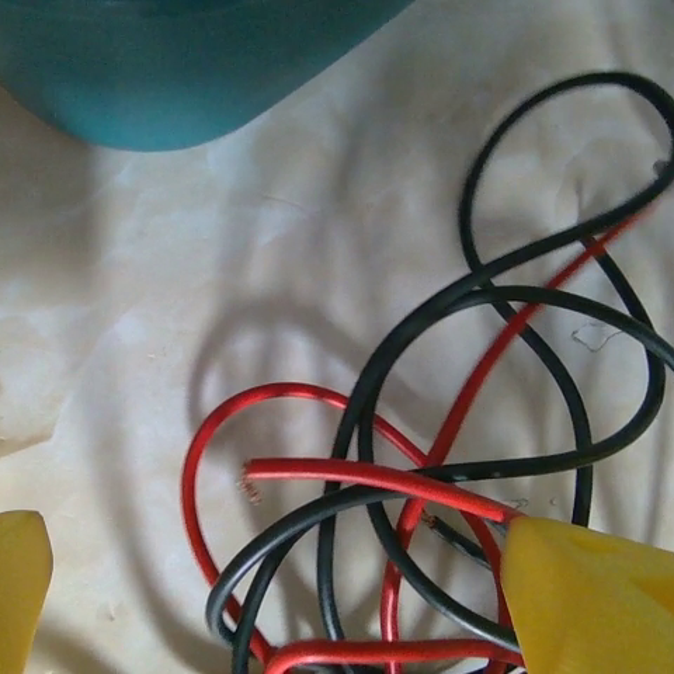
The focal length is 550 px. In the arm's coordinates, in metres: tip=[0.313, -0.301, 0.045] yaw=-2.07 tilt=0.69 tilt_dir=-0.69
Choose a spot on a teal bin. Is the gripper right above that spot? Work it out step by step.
Teal bin: at (122, 73)
Where the gripper would land: (265, 533)
Gap right in the image ~ -0.029 m
Gap up in the image ~ 0.076 m
Image right, in the arm's axes = (cos(yaw), sin(yaw)) = (cos(-2.07), sin(-2.07)) = (-0.479, -0.878)
Image up, in the arm's axes = (-sin(yaw), cos(yaw)) = (0.878, -0.479)
Move = gap right * image right + gap up * image up = -0.029 * (-0.479, -0.878) + 0.076 * (0.878, -0.479) = (0.081, -0.011) m
New position = tip + move = (0.313, -0.301) + (0.081, -0.011) = (0.394, -0.312) m
Length of the move = sqrt(0.081**2 + (-0.011)**2) = 0.082 m
Lined up (within 0.02 m)? 0.082 >= 0.02, so no
